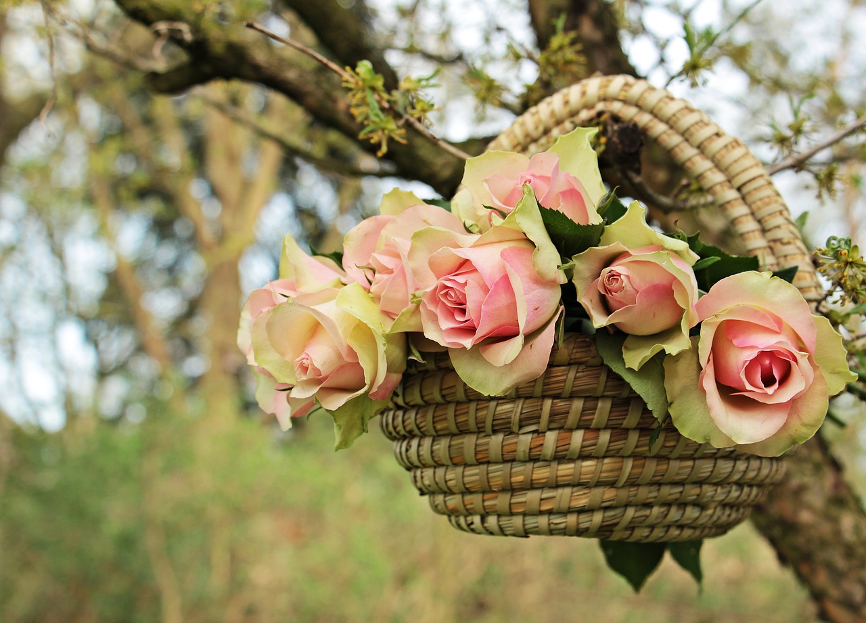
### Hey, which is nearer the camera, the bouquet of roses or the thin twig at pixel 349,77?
bouquet of roses

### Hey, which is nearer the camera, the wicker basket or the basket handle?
wicker basket

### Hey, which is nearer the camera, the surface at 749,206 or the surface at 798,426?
surface at 798,426

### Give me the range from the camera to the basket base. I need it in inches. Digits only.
18.2

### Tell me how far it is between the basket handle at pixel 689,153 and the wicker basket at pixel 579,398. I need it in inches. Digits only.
6.4

